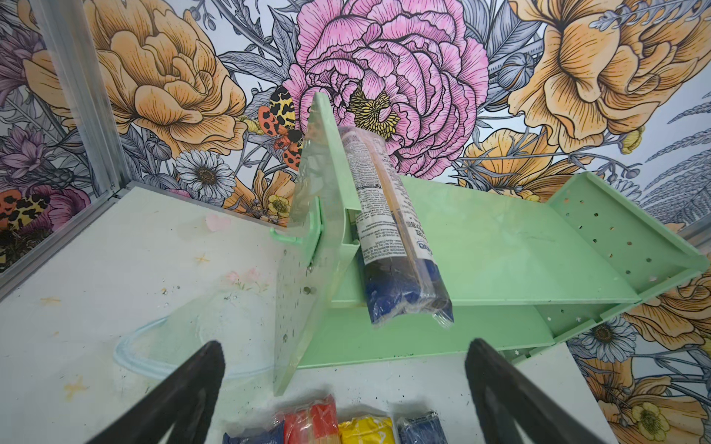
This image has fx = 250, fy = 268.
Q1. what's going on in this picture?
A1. A gripper's dark fingers point toward a light green metal shelf holding a clear-wrapped package, with several colourful packets on the white table in front and a floral backdrop behind.

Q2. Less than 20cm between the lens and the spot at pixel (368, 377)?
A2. No

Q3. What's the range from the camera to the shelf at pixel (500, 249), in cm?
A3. 33.6

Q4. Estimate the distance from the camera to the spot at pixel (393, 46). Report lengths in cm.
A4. 38.0

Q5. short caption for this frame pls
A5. Plastic-wrapped package on a green shelf

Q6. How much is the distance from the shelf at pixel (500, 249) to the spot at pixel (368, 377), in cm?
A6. 29.8

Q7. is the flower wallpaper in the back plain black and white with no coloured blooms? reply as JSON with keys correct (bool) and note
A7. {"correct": false, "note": "The floral backdrop has pink and orange blooms, along with grey leaves."}

